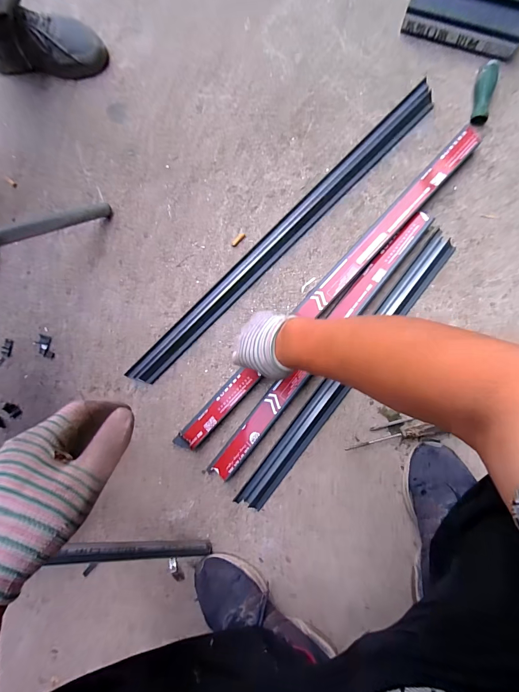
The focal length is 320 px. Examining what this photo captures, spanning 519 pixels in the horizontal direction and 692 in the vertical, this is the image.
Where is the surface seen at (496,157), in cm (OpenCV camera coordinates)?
(42.2, -33.7, 57.2)

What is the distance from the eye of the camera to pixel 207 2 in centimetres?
65.6

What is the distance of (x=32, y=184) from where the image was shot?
0.68 m

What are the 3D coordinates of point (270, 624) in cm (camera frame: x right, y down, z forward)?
(1.7, 43.2, 49.9)

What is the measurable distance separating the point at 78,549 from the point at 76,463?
0.27 meters

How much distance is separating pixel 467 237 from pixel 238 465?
576 mm

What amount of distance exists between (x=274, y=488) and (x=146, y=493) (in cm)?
24.0

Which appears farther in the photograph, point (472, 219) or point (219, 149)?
point (219, 149)

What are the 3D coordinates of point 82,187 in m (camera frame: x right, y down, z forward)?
(-0.367, -0.328, 0.666)

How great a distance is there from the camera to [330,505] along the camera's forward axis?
572mm

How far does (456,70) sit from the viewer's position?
0.58 metres

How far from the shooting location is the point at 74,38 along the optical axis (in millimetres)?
641

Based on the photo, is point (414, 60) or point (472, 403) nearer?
point (472, 403)

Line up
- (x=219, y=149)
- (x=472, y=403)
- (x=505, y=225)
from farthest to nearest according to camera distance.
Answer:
(x=219, y=149), (x=505, y=225), (x=472, y=403)

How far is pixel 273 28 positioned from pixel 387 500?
36.24 inches

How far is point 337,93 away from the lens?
61.4cm

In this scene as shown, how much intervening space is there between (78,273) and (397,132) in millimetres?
671

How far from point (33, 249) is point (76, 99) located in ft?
1.08

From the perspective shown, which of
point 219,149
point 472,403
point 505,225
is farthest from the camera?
point 219,149

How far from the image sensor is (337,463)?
0.58 m

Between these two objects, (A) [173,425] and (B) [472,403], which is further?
(A) [173,425]

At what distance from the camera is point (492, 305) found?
56.4cm

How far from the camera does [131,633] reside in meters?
0.58
